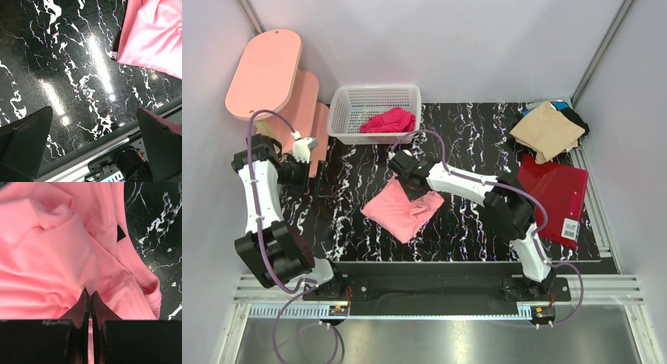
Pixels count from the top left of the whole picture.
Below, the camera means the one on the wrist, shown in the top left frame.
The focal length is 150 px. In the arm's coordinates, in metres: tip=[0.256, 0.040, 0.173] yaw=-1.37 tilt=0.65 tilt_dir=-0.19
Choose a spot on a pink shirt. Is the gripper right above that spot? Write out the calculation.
Pink shirt: at (160, 37)
Spot straight below the gripper: (73, 80)
Gap right in the image: about 0.174 m
Gap up in the image: about 0.086 m
Image right, in the arm's axes = (cos(yaw), sin(yaw)) = (cos(-1.37), sin(-1.37)) = (0.199, -0.980)
Image up, in the arm's axes = (-sin(yaw), cos(yaw)) = (0.980, 0.199)
Move = gap right * image right + gap up * image up = 0.174 * (0.199, -0.980) + 0.086 * (0.980, 0.199) = (0.119, -0.153) m
Target = tip + move = (0.256, 0.040) + (0.119, -0.153) = (0.375, -0.113) m
Length of the move = sqrt(0.119^2 + (-0.153)^2) = 0.194 m
Lined up (within 0.02 m)? 0.194 >= 0.02, so no
